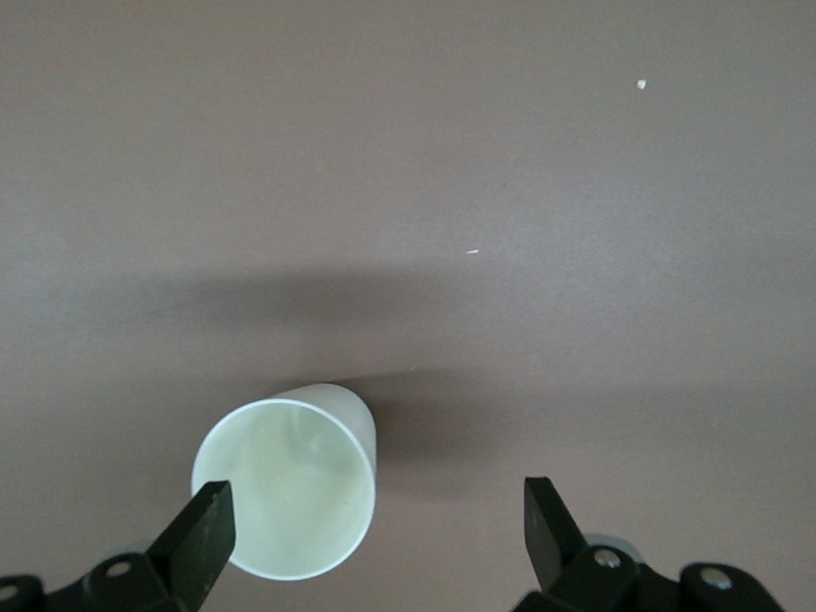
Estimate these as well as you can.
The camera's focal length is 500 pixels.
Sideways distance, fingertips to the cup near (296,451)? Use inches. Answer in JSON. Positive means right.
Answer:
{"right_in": -2.1}
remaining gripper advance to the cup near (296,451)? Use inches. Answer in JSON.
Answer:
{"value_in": 4.6}
